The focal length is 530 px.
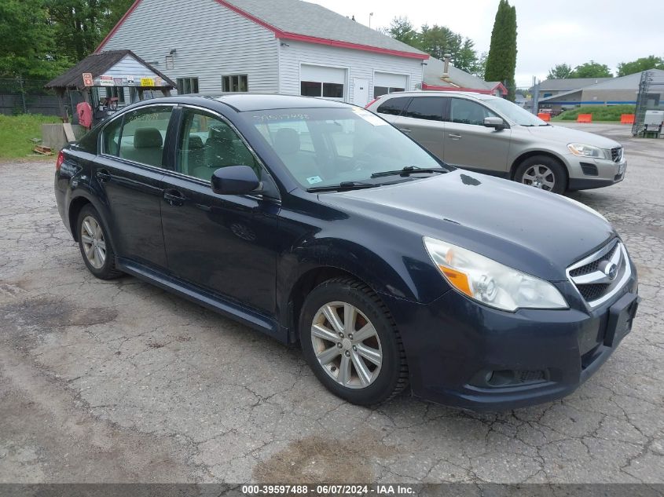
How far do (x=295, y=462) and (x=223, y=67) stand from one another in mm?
20262

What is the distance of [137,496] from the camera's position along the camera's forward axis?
7.66 feet

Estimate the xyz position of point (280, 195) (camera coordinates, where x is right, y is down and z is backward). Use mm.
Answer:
(-307, -316, -3141)

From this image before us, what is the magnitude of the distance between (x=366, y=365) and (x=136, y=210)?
2297mm

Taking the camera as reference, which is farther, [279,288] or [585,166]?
[585,166]

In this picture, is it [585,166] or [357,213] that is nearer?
[357,213]

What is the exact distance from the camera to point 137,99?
854 inches

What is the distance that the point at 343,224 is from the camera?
2.85m

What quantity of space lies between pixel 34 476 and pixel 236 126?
2.23 meters

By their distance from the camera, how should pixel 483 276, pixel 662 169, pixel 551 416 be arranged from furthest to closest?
pixel 662 169, pixel 551 416, pixel 483 276

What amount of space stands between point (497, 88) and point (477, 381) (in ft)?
138

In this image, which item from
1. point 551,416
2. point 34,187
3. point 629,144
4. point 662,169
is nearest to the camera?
point 551,416

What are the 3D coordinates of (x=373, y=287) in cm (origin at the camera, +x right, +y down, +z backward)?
(21, 20, -267)

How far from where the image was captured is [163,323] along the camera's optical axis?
4059mm

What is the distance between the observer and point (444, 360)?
2.51 m

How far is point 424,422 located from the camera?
2.86 meters

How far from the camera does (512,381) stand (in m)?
2.51

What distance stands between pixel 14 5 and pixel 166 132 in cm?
3004

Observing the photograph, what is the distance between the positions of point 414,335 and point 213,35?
20.9 metres

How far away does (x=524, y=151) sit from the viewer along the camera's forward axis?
8062 millimetres

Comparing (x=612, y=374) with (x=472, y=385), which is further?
(x=612, y=374)

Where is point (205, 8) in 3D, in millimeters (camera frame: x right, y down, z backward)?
(-4963, -9433, -20844)

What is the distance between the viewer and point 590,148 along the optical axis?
25.5ft
